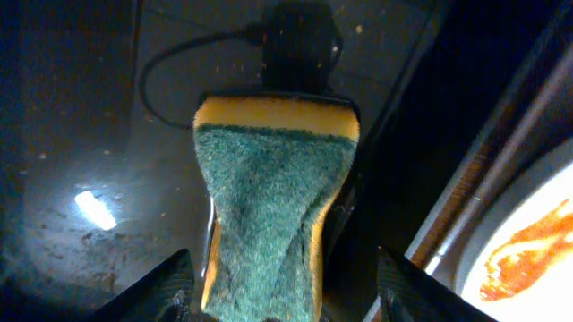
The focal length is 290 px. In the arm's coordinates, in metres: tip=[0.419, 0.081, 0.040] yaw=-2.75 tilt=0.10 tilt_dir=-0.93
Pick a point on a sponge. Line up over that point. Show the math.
Sponge: pixel (268, 206)
Where the gripper would land: (285, 243)
Offset right in the image ≈ -0.007 m
Offset up in the image ≈ 0.016 m
Image right, in the arm's axes = (cos(yaw), sin(yaw)) = (cos(-2.75), sin(-2.75)) = (-0.924, -0.382)
Image up, in the arm's axes = (-sin(yaw), cos(yaw)) = (0.382, -0.924)
Move = offset right * image right + offset up * image up = -0.007 * (-0.924, -0.382) + 0.016 * (0.382, -0.924) = (0.013, -0.012) m
Target = tip + move = (0.419, 0.081) + (0.013, -0.012) = (0.432, 0.069) m
Distance to move = sqrt(0.013^2 + (-0.012)^2) = 0.018 m
Lined up to begin with (within 0.02 m)? 0.018 < 0.02, so yes
